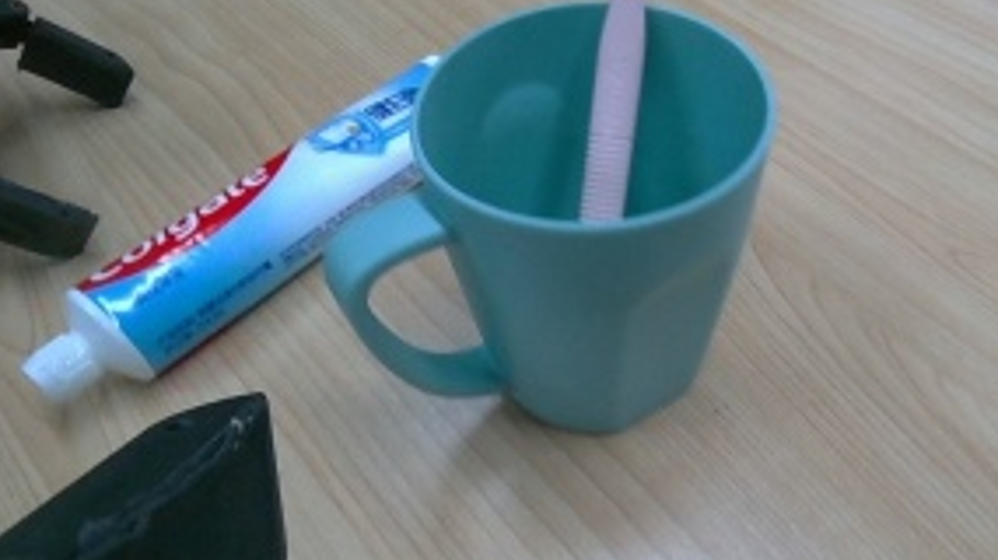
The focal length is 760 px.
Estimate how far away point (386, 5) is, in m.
0.390
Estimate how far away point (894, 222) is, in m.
0.293
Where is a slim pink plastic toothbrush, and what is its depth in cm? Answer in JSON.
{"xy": [625, 36], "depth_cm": 20.0}
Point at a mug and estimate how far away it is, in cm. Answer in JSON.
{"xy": [593, 295], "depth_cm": 17.7}
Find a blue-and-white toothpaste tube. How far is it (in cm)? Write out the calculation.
Pixel: (159, 299)
Edge pixels: (217, 195), (277, 286)
Span in the image = sqrt((277 - 217)^2 + (286 - 195)^2) = 109 px
Physical span ≈ 3.7 cm
Distance from the camera = focal length * physical span / span in the image = 760 * 3.7 / 109 = 25.8 cm
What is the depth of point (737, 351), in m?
0.262
